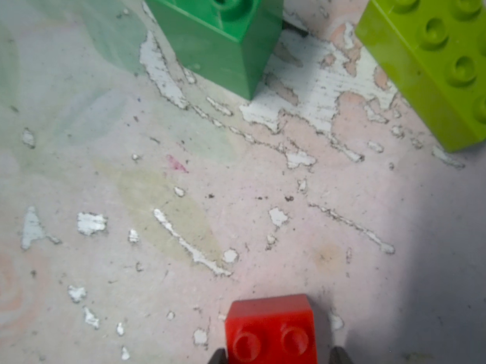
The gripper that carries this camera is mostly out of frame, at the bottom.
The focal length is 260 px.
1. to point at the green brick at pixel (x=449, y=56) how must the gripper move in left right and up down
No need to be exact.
6cm to the right, then 9cm up
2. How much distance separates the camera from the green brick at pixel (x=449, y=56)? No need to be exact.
10cm
